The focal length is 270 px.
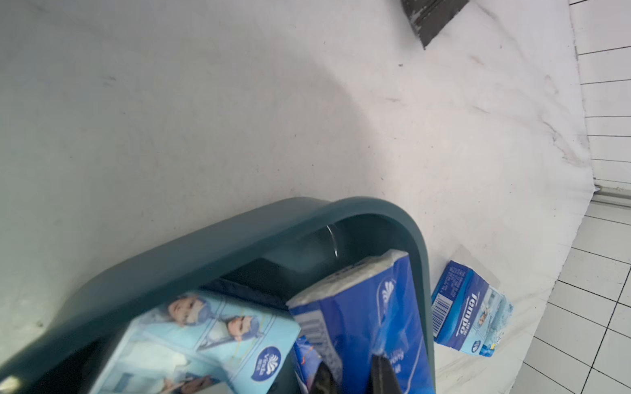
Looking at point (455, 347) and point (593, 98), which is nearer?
point (455, 347)

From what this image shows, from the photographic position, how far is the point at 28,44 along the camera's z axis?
101mm

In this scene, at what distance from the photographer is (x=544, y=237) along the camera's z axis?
0.41 meters

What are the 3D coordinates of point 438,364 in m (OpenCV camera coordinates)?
(0.148, 0.189, 0.300)

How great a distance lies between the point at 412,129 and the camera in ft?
0.63

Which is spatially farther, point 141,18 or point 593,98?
point 593,98

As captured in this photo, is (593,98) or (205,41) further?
(593,98)

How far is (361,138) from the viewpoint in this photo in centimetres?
17.2

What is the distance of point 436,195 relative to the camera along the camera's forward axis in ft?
0.74

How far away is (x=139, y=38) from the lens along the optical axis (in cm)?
11.3

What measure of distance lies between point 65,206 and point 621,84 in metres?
0.60

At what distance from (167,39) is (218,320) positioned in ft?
0.35

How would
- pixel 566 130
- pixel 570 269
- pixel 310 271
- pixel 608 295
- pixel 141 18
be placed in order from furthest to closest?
pixel 570 269
pixel 608 295
pixel 566 130
pixel 310 271
pixel 141 18

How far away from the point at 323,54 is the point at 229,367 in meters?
0.15

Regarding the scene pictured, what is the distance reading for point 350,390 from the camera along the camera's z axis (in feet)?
0.24

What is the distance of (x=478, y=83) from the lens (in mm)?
223

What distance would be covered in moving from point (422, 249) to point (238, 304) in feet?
0.29

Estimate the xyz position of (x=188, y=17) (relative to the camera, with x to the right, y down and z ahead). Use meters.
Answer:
(-0.049, -0.065, 0.119)

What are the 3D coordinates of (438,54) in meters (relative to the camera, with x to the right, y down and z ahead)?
(0.089, -0.095, 0.192)

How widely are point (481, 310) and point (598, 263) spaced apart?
0.50 meters

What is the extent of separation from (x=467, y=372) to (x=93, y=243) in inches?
17.41

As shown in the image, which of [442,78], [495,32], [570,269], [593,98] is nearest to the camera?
[442,78]

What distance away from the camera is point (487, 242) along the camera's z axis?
0.978 ft
